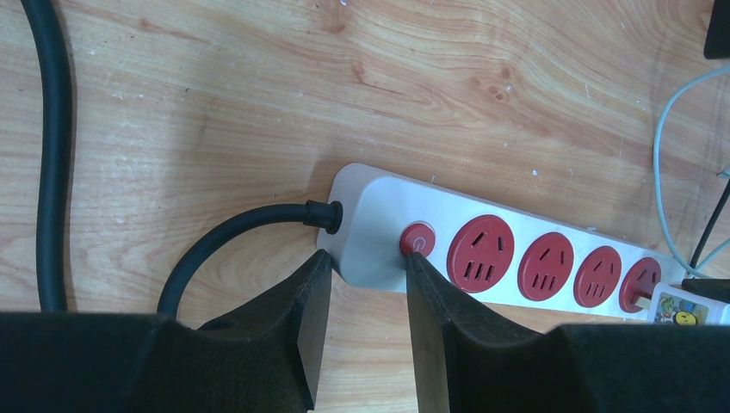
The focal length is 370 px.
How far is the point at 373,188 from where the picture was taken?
0.14m

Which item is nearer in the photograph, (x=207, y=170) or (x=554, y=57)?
(x=207, y=170)

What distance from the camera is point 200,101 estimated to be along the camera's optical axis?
0.13 meters

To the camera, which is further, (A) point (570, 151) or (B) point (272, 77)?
(A) point (570, 151)

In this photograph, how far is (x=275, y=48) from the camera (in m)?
0.14

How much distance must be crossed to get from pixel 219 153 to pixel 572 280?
0.18m

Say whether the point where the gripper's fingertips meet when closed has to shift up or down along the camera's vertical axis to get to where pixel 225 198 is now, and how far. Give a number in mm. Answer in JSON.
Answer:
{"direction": "up", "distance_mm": 23}

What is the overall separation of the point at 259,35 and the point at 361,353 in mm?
152

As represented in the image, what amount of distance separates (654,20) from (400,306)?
223 millimetres

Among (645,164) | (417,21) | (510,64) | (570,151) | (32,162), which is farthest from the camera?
(645,164)

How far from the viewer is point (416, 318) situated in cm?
11.0

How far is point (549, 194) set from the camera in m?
0.22

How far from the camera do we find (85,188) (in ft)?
0.41

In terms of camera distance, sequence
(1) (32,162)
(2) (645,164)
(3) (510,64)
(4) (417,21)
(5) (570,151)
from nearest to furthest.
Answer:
(1) (32,162), (4) (417,21), (3) (510,64), (5) (570,151), (2) (645,164)

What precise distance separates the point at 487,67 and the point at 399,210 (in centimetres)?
8.9

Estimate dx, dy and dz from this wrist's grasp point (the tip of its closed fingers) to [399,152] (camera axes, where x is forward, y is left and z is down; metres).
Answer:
(0.021, -0.014, -0.045)

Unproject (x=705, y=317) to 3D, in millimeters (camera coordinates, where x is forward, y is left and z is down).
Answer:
(191, -174, 56)

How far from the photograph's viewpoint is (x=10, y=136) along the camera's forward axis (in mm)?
114

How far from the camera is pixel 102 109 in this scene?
12.2cm

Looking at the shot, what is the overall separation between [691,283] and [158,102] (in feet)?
0.88

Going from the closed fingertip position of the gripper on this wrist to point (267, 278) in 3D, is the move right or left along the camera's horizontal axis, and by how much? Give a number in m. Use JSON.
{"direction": "left", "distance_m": 0.044}

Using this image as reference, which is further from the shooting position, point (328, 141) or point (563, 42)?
point (563, 42)

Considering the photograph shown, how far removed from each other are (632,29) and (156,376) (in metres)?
0.27

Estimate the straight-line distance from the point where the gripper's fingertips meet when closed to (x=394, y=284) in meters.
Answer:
0.02

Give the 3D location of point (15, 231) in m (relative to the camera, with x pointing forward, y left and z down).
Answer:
(0.120, 0.117, 0.007)

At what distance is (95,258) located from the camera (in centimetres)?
13.2

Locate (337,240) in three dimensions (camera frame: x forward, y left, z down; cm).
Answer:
(14.3, 1.3, 1.2)
